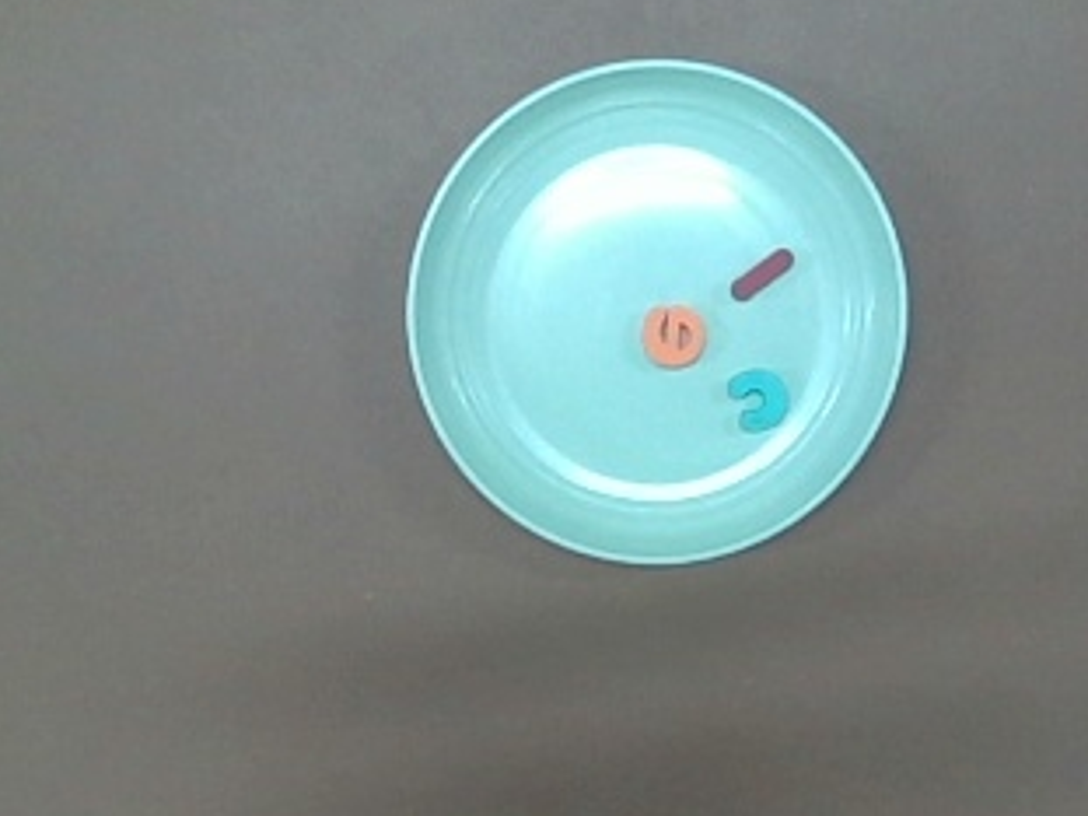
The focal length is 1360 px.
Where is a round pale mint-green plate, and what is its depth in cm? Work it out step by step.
Pixel: (624, 194)
Endpoints: (655, 61), (655, 562)
Size in the image = 562 - 61 = 501 px
Physical size ≈ 19.7 cm
Depth = focal length · physical size / size in the image = 1360 · 19.7 / 501 = 53.5 cm
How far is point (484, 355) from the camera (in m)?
0.56
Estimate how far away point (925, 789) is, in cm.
58.8
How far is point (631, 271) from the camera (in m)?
0.55
